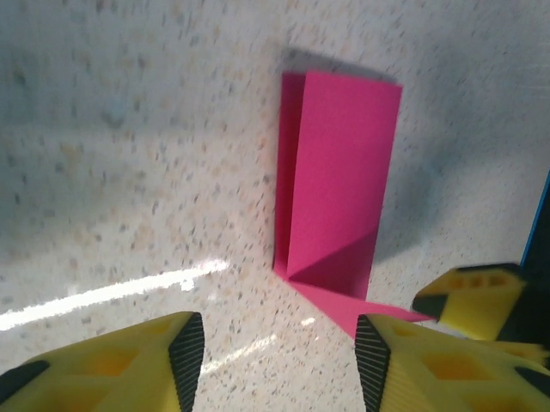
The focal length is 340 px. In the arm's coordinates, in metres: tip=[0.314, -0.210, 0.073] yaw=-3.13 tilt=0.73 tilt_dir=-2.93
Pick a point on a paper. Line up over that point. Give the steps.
Paper: at (337, 128)
Going straight down, the gripper lands at: (176, 248)
Error right in the picture: about 0.093 m
Error up in the picture: about 0.043 m
Picture right, in the arm's axes = (cos(yaw), sin(yaw)) = (cos(-3.13), sin(-3.13)) = (-1.000, -0.012)
Picture up, in the arm's axes = (-sin(yaw), cos(yaw)) = (0.012, -1.000)
Move = error right * picture right + error up * picture up = 0.093 * (-1.000, -0.012) + 0.043 * (0.012, -1.000) = (-0.092, -0.044) m
Goal = tip + move = (0.314, -0.210) + (-0.092, -0.044) = (0.222, -0.254) m
Length of the move = sqrt((-0.092)^2 + (-0.044)^2) = 0.102 m
Lined up already (within 0.02 m)? 0.102 >= 0.02, so no
